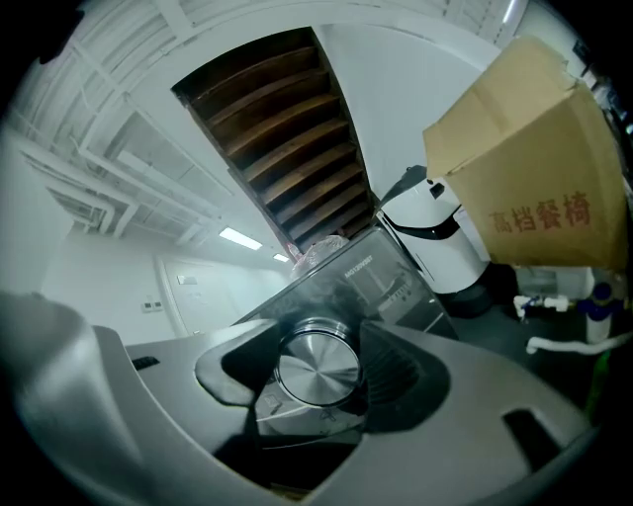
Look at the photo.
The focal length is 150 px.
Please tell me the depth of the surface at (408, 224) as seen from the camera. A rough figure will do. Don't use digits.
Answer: ninety-one centimetres
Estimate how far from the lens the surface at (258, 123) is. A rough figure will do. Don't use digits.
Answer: one hundred two centimetres
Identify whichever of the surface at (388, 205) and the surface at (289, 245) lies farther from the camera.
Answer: the surface at (289, 245)
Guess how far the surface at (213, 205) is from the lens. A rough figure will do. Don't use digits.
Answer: one hundred fifty-eight centimetres
